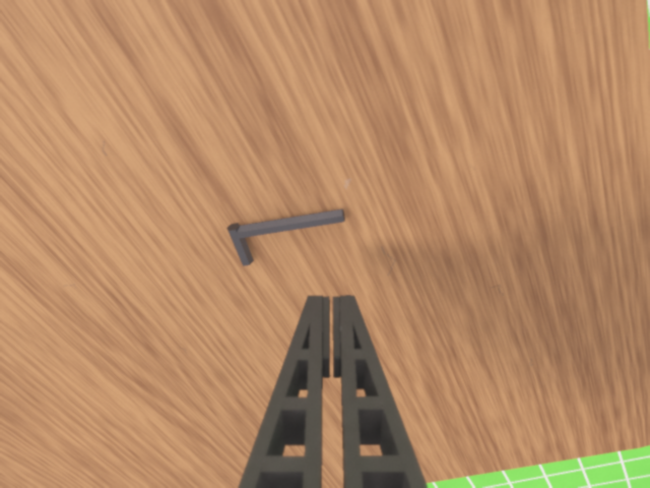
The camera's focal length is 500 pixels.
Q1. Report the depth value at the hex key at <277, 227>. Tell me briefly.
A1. In camera coordinates, the hex key at <277, 227> has a depth of 0.146 m.

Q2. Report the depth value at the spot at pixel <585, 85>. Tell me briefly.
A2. In camera coordinates, the spot at pixel <585, 85> has a depth of 0.121 m.

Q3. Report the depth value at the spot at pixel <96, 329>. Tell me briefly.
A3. In camera coordinates, the spot at pixel <96, 329> has a depth of 0.184 m.

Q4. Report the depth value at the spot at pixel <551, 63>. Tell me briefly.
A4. In camera coordinates, the spot at pixel <551, 63> has a depth of 0.118 m.

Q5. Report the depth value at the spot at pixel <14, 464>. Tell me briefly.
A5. In camera coordinates, the spot at pixel <14, 464> has a depth of 0.248 m.

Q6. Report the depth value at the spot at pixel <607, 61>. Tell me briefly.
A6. In camera coordinates, the spot at pixel <607, 61> has a depth of 0.117 m.

